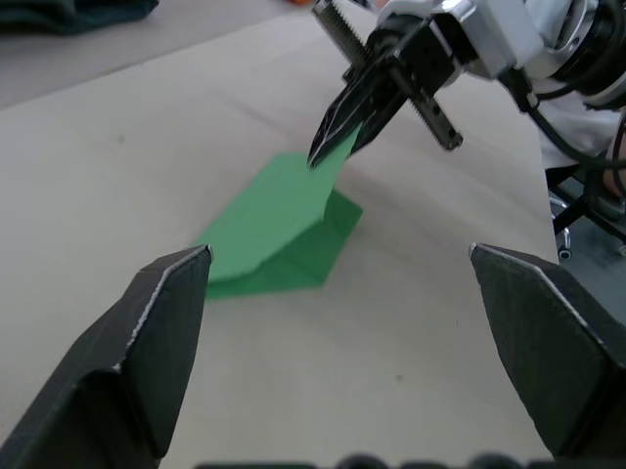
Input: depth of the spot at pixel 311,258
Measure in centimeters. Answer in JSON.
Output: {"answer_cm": 24.3}
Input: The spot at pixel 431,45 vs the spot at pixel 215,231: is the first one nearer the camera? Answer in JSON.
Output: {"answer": true}
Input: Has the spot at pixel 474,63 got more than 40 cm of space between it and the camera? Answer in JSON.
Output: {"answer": false}
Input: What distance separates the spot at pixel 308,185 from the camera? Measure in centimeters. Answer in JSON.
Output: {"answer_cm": 22.8}
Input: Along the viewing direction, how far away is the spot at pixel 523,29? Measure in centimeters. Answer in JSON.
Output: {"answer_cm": 18.6}
